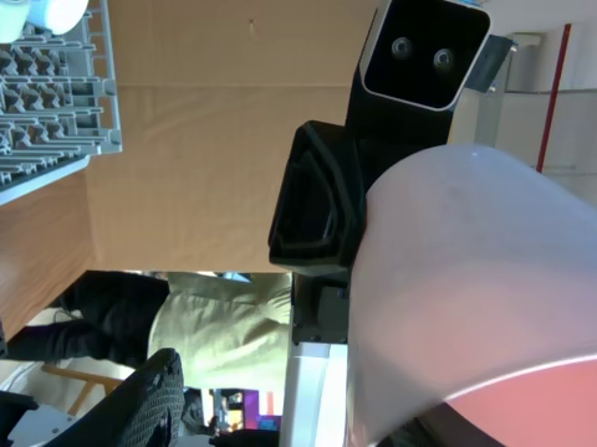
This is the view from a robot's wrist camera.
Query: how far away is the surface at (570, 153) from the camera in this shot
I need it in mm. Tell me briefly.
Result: Seen from the camera, the surface at (570, 153) lies at a depth of 2927 mm.
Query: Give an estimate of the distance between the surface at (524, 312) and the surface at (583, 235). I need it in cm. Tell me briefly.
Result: Measured in 3D, the distance from the surface at (524, 312) to the surface at (583, 235) is 2.7 cm.
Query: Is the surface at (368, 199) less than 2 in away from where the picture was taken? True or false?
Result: false
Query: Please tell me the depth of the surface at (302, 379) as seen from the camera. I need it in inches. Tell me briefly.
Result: The estimated depth of the surface at (302, 379) from the camera is 12.3 in.
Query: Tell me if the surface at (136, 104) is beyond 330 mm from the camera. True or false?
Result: true
